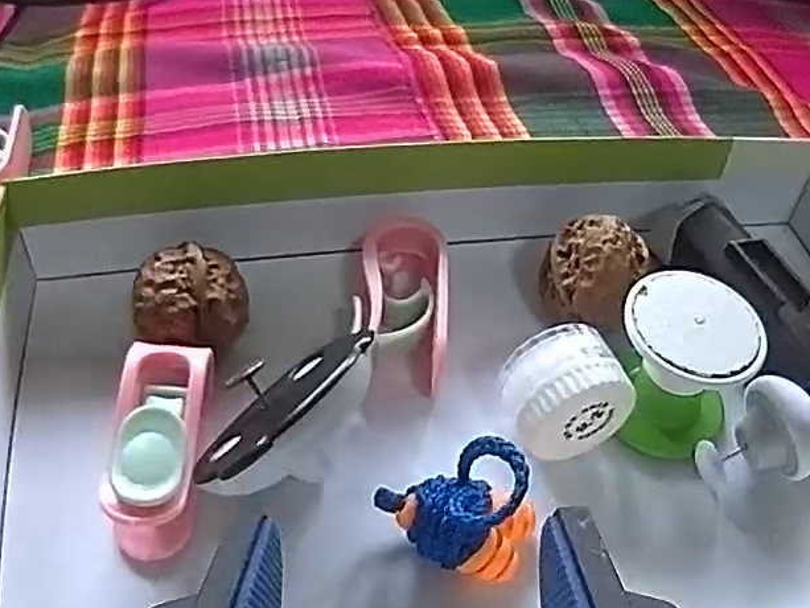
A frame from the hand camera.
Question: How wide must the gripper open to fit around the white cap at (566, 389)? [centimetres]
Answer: 2.5

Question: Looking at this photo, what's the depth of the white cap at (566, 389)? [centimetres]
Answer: 16.6

